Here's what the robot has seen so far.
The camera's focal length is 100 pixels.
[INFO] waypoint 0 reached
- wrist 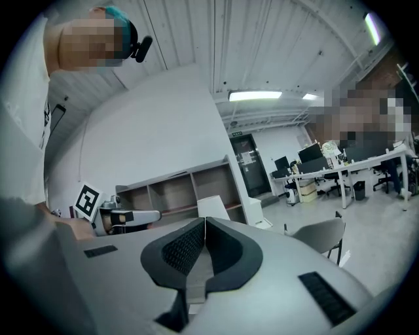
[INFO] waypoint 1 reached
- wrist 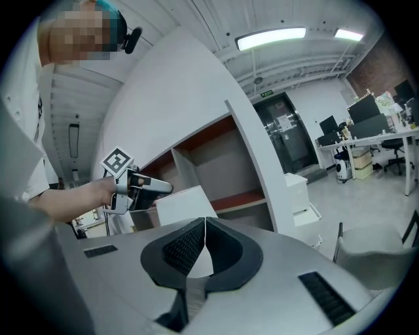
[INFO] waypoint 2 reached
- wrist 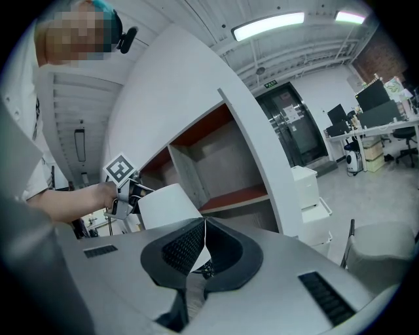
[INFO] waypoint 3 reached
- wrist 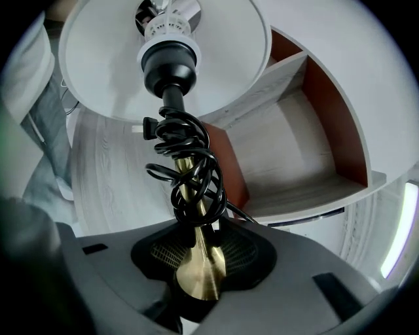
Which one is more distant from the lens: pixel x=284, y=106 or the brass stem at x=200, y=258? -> pixel x=284, y=106
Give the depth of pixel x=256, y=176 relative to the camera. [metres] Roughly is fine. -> 0.3
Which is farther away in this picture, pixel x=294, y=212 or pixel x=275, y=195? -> pixel x=275, y=195
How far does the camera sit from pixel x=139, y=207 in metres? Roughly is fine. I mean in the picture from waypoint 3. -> 0.3
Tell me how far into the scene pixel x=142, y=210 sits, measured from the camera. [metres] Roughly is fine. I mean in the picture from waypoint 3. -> 0.3
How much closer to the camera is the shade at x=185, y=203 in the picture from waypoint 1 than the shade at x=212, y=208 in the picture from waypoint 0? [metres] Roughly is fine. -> 0.2
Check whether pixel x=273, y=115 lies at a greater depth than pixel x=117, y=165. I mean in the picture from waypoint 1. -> Yes
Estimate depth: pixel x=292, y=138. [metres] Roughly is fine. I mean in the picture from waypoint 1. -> 2.3
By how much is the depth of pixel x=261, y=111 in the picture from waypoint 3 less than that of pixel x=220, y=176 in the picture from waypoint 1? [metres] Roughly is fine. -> 0.2
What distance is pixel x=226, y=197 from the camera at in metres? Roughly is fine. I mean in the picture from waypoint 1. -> 0.4
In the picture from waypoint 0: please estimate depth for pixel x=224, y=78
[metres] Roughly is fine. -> 1.5
